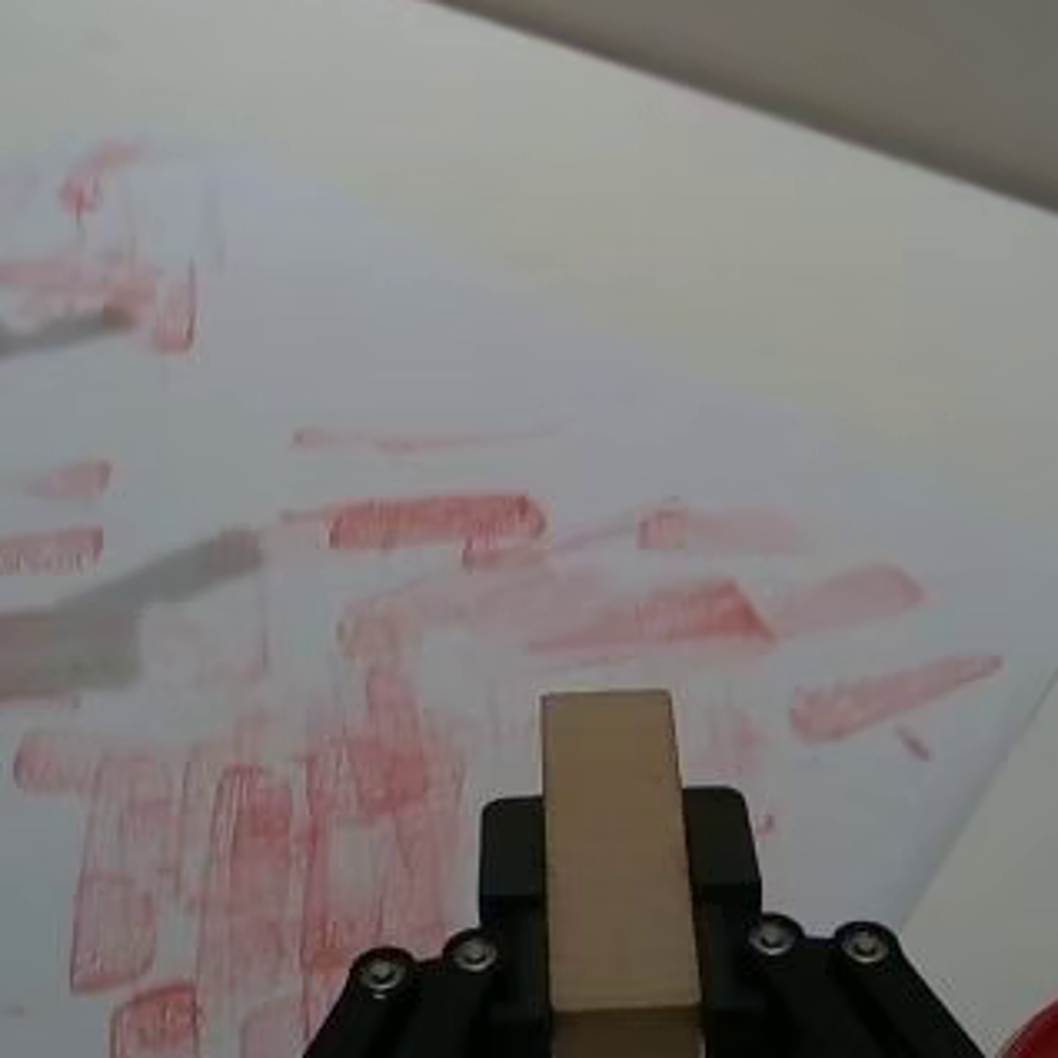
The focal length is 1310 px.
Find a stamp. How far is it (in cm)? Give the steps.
Pixel: (613, 863)
Endpoints: (547, 899), (690, 890)
Apparent size = √((690 - 547)² + (899 - 890)²) = 143 px
Physical size ≈ 1.6 cm
Distance = focal length × physical size / apparent size = 1310 × 1.6 / 143 = 14.7 cm
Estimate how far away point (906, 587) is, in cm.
24.7
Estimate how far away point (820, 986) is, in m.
0.14
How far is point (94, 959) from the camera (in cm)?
18.7
